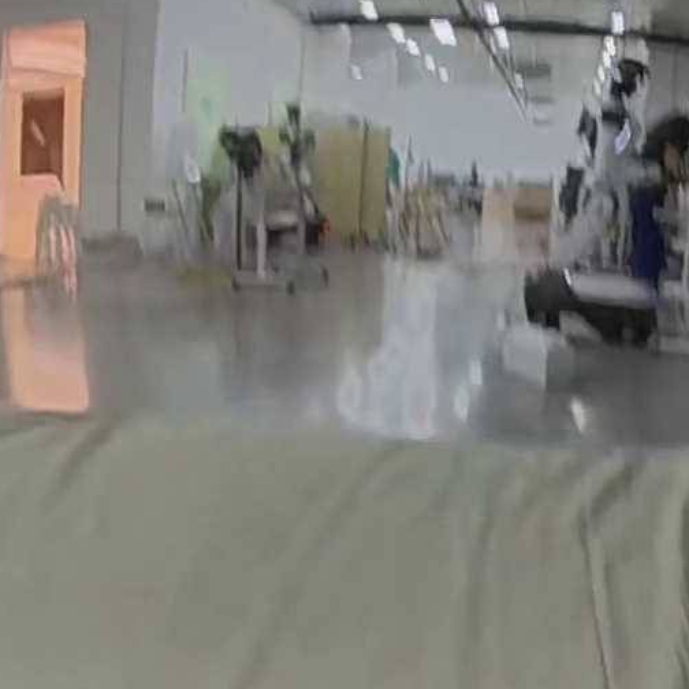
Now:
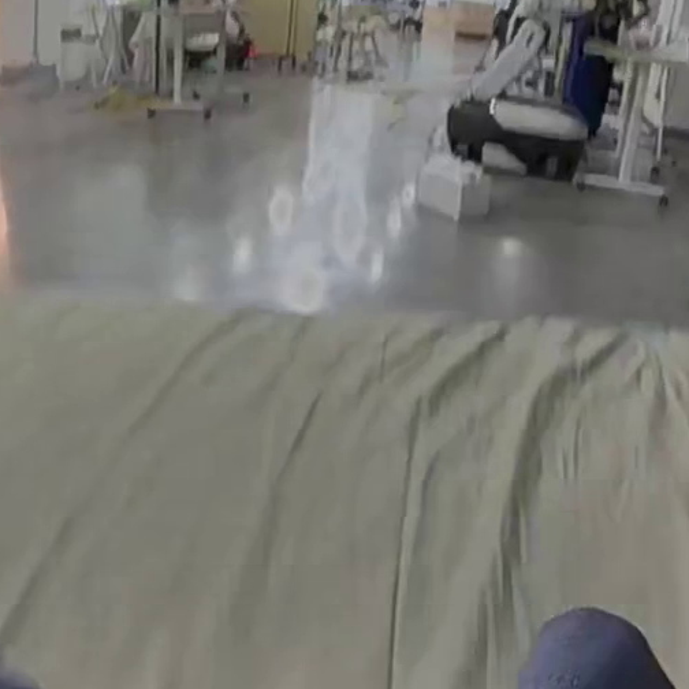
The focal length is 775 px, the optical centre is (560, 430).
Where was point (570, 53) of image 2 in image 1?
[632, 224]
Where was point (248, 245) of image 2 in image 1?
[325, 413]
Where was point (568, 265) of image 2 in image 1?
[652, 423]
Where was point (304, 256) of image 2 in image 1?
[398, 418]
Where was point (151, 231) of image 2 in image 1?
[233, 398]
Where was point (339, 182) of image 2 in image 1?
[410, 357]
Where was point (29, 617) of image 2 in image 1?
[260, 679]
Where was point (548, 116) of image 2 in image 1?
[620, 284]
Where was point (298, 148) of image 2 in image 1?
[374, 322]
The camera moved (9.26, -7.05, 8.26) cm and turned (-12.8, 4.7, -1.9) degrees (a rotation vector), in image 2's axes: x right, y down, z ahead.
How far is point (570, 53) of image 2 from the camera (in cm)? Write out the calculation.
Same point in image 1: (632, 224)
Lens distortion: too large to triangulate
Depth ≈ 372.9 cm
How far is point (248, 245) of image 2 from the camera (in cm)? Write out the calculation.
Same point in image 1: (325, 413)
Lens distortion: too large to triangulate
Depth ≈ 263.4 cm
